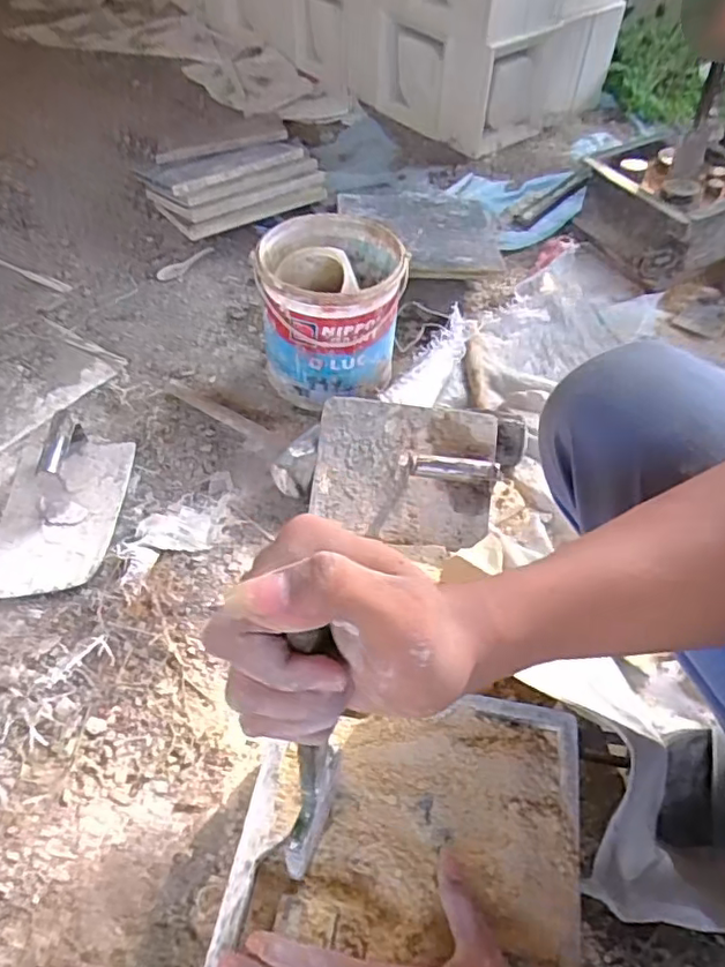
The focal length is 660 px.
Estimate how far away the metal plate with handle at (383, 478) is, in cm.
74.9
